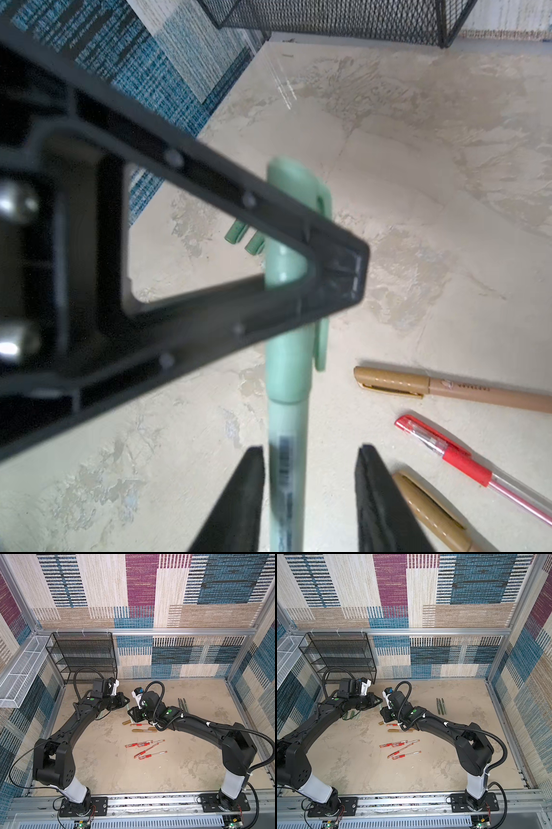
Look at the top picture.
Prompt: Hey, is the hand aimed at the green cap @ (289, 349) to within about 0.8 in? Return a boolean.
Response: false

